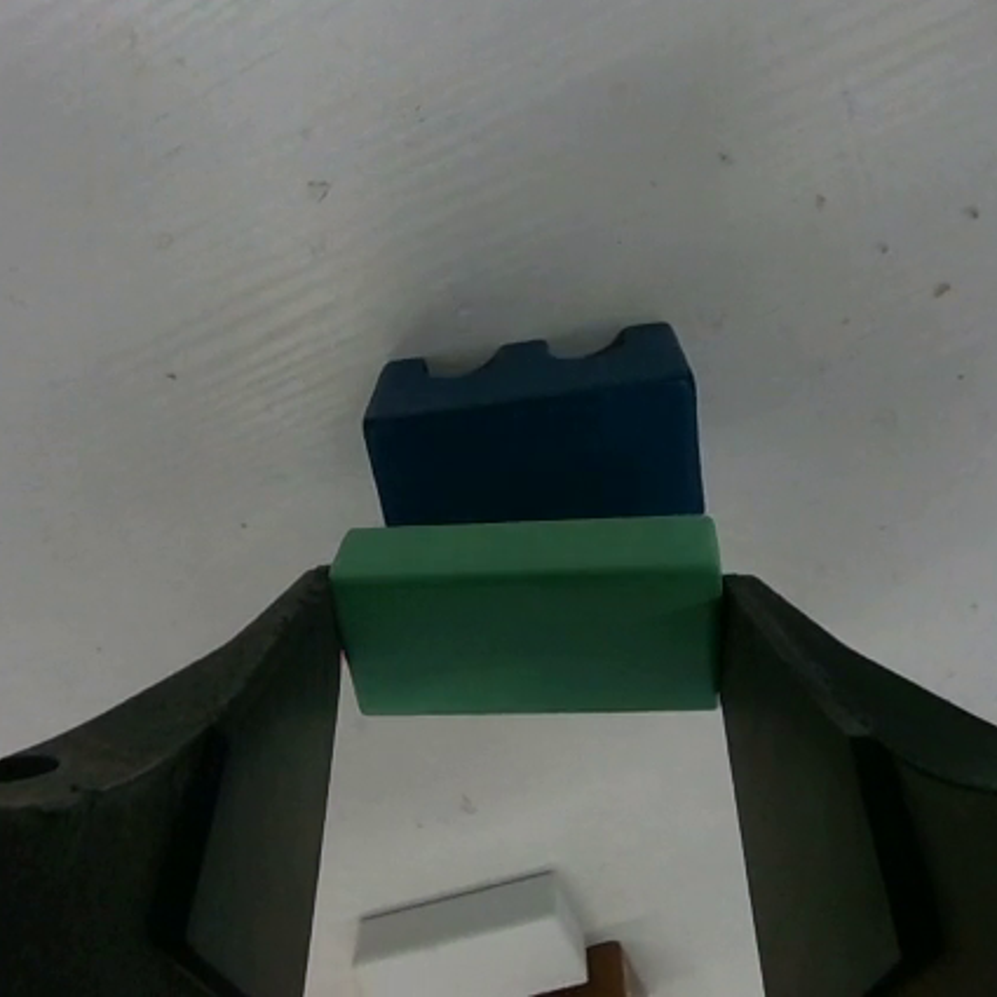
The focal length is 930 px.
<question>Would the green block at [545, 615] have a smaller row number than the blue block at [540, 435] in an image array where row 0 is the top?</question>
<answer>No.</answer>
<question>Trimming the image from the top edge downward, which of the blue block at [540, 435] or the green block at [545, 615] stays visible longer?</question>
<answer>The green block.</answer>
